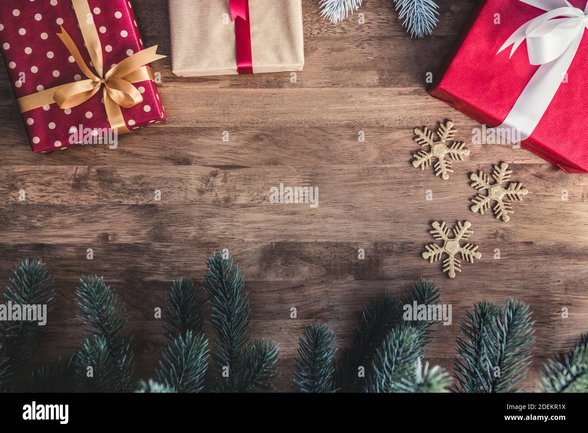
Find the distance between the pine branch @ (228, 317) and the gold glitter snowflake ornament @ (496, 192). (Unit: cm) No need to be exact. Leave out the unit.

32

Planning a pinch grasp: is the gold glitter snowflake ornament @ (496, 192) narrower than the 4 centimetres finger gap?

No.

